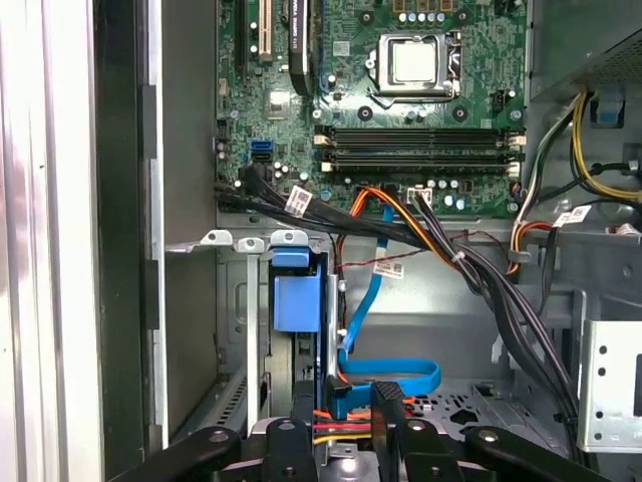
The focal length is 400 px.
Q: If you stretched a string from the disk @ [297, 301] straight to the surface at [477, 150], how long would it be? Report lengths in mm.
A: around 211 millimetres
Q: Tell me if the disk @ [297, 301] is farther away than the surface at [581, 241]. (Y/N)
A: N
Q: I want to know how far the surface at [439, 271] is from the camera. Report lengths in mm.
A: around 340 millimetres
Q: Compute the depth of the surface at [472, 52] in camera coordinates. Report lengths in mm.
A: around 312 millimetres
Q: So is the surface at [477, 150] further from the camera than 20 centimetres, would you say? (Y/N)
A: Y
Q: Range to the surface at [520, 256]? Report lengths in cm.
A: around 29.0 centimetres
